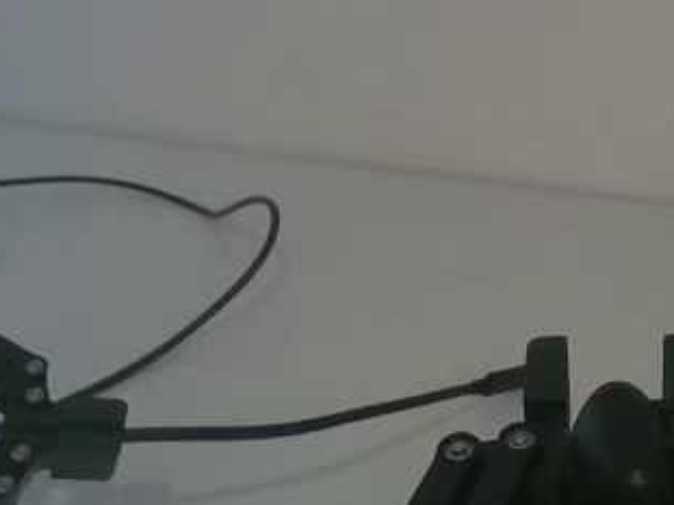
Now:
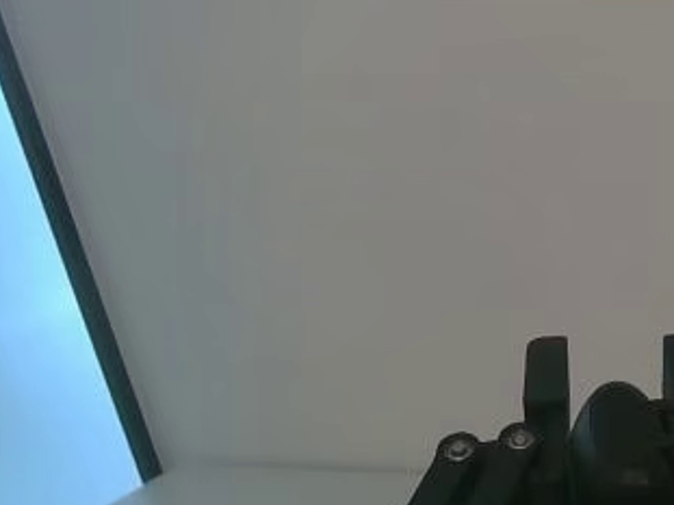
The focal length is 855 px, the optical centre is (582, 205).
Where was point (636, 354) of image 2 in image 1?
[395, 33]
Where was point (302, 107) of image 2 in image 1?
out of view
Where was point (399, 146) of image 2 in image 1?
out of view
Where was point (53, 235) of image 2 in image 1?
out of view
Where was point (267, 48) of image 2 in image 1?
out of view
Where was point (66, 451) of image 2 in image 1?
out of view
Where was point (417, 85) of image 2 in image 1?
out of view
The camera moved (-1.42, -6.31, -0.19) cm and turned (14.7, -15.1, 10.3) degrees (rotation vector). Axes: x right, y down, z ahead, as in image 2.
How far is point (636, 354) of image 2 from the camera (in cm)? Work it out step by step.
Same point in image 1: (395, 33)
Lens distortion: small
Without the rotation = (395, 33) rotated by (-14.7, 15.1, -10.3) degrees = (617, 271)
Shift in y = 271 − 354 = -83 px
Pixels from centre = 271 − 205 = 66 px
Depth = (focal length × move down − pixels from centre × move ahead) ÷ shift = (855 × (-6.31) − 66 × (-0.19)) ÷ (-83) = (-5395.05 − (-12.54)) ÷ (-83) = -5382.51 ÷ (-83) = 64.8 cm
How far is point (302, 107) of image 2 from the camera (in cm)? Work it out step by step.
Same point in image 1: out of view, so can't triangulate
Depth ≈ 70.4 cm
